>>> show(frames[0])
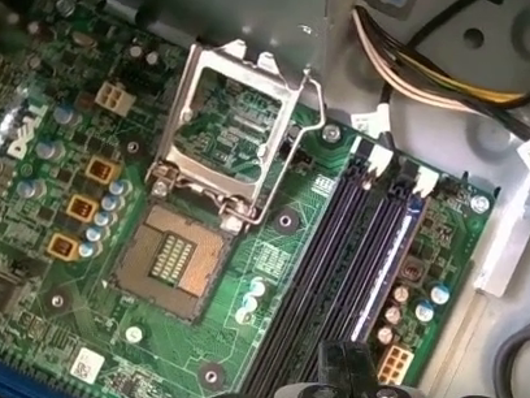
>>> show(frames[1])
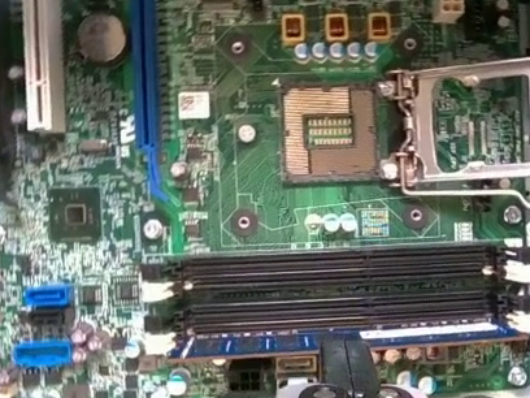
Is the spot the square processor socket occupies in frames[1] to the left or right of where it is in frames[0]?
right
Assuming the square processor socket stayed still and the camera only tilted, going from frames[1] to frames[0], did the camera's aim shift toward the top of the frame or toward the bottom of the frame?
toward the top of the frame
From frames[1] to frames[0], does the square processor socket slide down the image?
yes
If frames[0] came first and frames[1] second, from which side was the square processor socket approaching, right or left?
left
